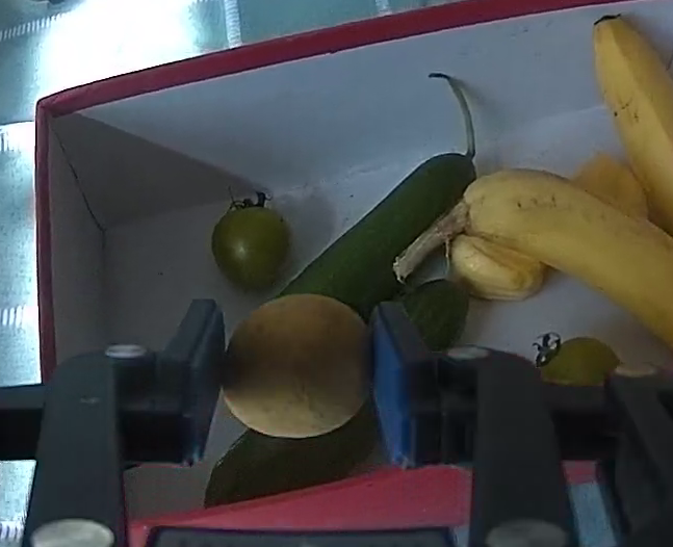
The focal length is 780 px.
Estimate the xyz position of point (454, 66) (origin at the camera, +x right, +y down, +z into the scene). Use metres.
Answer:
(0.053, -0.092, 0.335)

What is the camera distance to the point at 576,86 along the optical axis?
363 millimetres

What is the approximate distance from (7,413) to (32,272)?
0.922 ft

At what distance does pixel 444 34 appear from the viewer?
1.041 ft

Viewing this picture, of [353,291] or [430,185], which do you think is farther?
[430,185]

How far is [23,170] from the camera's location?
384 millimetres

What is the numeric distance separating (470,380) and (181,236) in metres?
0.274

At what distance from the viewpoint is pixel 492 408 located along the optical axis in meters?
0.093

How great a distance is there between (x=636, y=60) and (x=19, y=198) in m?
0.309

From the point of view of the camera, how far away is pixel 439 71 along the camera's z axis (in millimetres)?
336

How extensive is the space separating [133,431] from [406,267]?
8.54 inches

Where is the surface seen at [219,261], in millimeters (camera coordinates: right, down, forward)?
(-50, -5, 331)

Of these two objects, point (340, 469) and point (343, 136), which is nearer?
point (340, 469)

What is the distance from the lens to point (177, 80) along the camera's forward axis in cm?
30.1

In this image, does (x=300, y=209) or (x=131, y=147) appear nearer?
(x=131, y=147)

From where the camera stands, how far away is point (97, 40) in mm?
433

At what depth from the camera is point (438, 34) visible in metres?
0.316

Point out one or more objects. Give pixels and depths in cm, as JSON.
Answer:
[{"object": "round tan-yellow fruit", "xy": [295, 367], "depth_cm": 14.0}, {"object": "green tomato", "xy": [251, 240], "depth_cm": 32.5}, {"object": "cucumber", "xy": [379, 245], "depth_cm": 31.5}]
